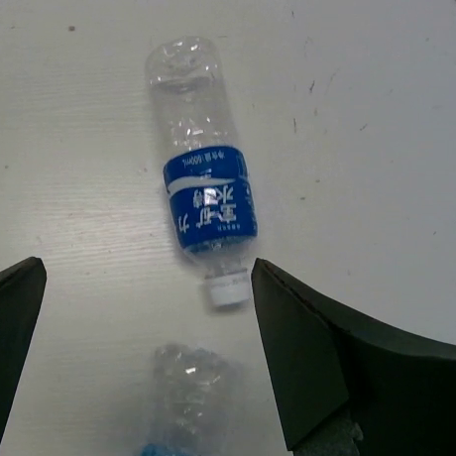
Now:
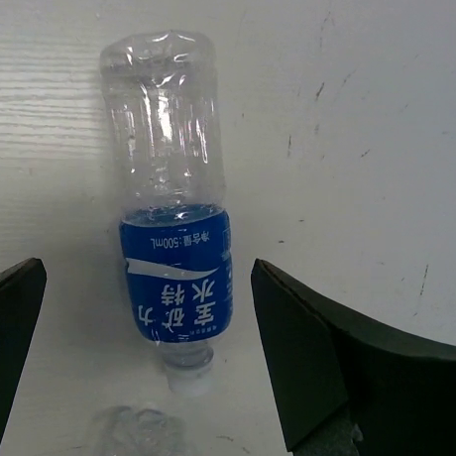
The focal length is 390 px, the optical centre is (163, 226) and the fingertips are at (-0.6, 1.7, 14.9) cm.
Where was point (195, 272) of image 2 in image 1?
[216, 179]
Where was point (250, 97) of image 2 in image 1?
[255, 91]
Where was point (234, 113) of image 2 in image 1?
[246, 105]
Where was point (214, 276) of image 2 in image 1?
[232, 185]
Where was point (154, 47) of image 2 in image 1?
[177, 50]
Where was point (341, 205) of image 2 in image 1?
[351, 168]
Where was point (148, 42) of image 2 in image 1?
[173, 47]
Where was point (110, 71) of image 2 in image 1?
[151, 71]
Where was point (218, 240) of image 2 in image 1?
[233, 161]
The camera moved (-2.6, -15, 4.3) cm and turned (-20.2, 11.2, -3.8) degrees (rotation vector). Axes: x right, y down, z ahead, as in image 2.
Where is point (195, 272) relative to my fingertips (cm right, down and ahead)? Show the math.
In image 1: (216, 179)
Lens distortion: small
Without the rotation = (216, 179) rotated by (20.2, -11.2, 3.8) degrees = (149, 29)
Parallax in y = 29 − 272 = -243 px
Pixels from centre = 29 − 226 = -197 px
Depth = (focal length × move down − pixels from centre × move ahead) / parallax = (390 × (-15) − (-197) × 4.3) / (-243) = (-5850 − (-847.1)) / (-243) = -5002.9 / (-243) = 20.6 cm
Right of the camera = (x − centre x) × depth / focal length = (195 − 163) × 20.6 / 390 = 1.7 cm
Down from the camera = (y − centre y) × depth / focal length = (272 − 226) × 20.6 / 390 = 2.4 cm
From the fingertips = (right, down, depth) − fingertips = (1.7, 2.4, 20.6) − (-0.6, 1.7, 14.9) = (2.3, 0.7, 5.7) cm
Would the fingertips close on that exact spot? no
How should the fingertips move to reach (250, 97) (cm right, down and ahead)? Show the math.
In image 1: (255, 91)
Lens distortion: small
Without the rotation = (255, 91) rotated by (20.2, -11.2, 3.8) degrees = (203, -79)
Parallax in y = -79 − 97 = -176 px
Pixels from centre = -79 − 226 = -305 px
Depth = (focal length × move down − pixels from centre × move ahead) / parallax = (390 × (-15) − (-305) × 4.3) / (-176) = (-5850 − (-1311.5)) / (-176) = -4538.5 / (-176) = 25.8 cm
Right of the camera = (x − centre x) × depth / focal length = (250 − 163) × 25.8 / 390 = 5.8 cm
Down from the camera = (y − centre y) × depth / focal length = (97 − 226) × 25.8 / 390 = -8.5 cm
From the fingertips = (right, down, depth) − fingertips = (5.8, -8.5, 25.8) − (-0.6, 1.7, 14.9) = (6.4, -10.2, 10.9) cm
Would the fingertips close on that exact spot? no
